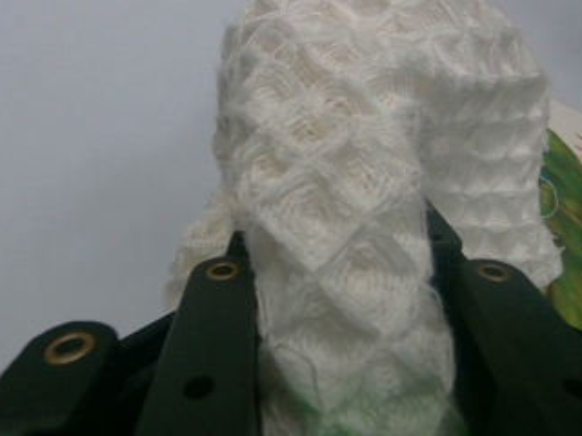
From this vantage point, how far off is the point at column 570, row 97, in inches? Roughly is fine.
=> 11 in
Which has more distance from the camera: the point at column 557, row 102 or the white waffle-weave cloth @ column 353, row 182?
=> the point at column 557, row 102
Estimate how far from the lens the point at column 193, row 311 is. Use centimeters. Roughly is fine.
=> 7 cm
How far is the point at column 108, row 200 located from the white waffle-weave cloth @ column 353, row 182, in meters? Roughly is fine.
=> 0.18 m
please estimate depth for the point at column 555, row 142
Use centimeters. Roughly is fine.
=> 24 cm
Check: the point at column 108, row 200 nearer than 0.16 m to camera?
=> no
